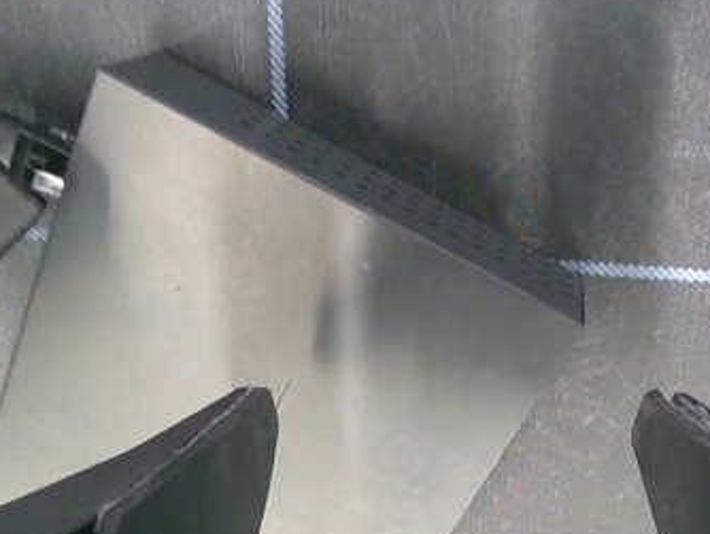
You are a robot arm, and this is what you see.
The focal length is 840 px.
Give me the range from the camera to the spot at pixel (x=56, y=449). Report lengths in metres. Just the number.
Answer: 0.19
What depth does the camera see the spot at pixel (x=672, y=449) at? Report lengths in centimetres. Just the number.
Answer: 13
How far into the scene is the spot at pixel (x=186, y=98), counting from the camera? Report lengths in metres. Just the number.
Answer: 0.16
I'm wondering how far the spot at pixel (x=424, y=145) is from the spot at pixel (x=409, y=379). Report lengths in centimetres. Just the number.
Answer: 5
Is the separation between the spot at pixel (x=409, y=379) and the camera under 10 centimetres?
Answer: nope
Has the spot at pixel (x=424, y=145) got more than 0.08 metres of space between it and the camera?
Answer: yep
